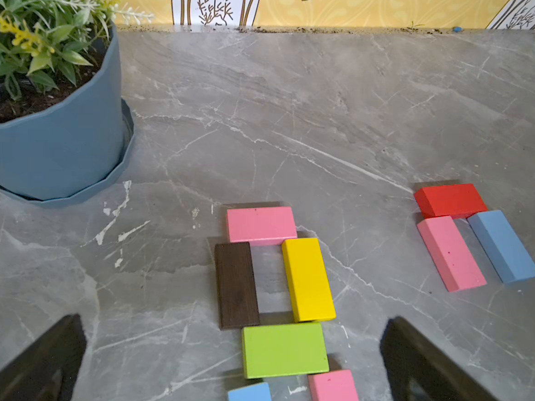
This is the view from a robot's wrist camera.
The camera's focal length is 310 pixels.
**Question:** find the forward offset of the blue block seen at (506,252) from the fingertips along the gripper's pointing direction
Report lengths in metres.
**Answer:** 0.15 m.

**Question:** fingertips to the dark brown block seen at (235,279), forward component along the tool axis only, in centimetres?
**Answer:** 11 cm.

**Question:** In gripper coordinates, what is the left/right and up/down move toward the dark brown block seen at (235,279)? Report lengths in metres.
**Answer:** 0.01 m right / 0.10 m down.

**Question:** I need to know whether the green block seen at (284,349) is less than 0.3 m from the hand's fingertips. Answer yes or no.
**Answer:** Yes.

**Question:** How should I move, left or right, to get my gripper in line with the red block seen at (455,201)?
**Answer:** Right.

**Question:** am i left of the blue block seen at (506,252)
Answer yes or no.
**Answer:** Yes.

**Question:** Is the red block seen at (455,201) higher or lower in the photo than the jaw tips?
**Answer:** Higher.

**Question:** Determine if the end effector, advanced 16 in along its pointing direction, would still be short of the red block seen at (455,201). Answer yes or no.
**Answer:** No.

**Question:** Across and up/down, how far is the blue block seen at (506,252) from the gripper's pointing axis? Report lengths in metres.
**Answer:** 0.25 m right / 0.11 m down.

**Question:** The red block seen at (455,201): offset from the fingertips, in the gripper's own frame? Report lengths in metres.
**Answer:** 0.23 m right / 0.09 m down / 0.19 m forward.

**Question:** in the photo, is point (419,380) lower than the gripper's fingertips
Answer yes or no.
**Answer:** Yes.

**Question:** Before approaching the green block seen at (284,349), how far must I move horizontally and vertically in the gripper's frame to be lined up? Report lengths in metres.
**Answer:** 0.04 m right / 0.13 m down.

